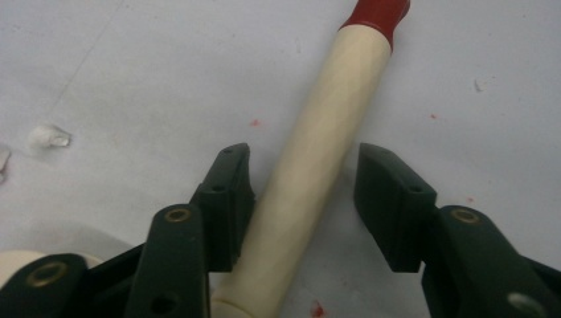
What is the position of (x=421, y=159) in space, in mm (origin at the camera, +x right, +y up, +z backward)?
(57, 0, -116)

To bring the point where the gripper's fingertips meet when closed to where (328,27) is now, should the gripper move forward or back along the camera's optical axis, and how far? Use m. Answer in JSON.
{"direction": "forward", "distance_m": 0.024}

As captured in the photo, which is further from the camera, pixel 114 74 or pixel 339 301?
pixel 114 74

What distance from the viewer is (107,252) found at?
0.340 ft

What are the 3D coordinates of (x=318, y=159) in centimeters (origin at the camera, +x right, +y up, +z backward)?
(1.4, 0.0, -10.0)

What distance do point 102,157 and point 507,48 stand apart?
186 millimetres

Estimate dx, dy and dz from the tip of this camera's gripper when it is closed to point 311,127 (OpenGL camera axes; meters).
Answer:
(0.003, 0.020, 0.008)

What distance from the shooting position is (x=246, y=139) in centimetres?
11.8

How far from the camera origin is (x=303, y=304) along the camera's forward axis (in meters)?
0.098

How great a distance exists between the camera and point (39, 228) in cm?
10.6

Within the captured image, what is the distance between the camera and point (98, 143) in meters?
0.117

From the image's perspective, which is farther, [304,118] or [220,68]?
[220,68]

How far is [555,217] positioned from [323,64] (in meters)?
0.107

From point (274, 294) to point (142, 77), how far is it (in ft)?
0.346

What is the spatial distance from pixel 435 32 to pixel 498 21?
32 mm

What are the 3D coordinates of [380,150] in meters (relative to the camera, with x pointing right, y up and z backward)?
(0.032, 0.003, -0.091)

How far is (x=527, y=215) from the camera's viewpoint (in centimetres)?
10.9

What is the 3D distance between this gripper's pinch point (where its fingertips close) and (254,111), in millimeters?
36

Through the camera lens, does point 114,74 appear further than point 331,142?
Yes

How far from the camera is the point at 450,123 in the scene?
121 millimetres

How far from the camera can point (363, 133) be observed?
0.390ft

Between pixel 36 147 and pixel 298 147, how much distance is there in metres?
0.107

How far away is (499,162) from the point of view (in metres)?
0.116

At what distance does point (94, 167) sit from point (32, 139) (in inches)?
1.20

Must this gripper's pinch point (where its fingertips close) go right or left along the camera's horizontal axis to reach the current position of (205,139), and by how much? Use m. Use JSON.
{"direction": "left", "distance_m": 0.039}
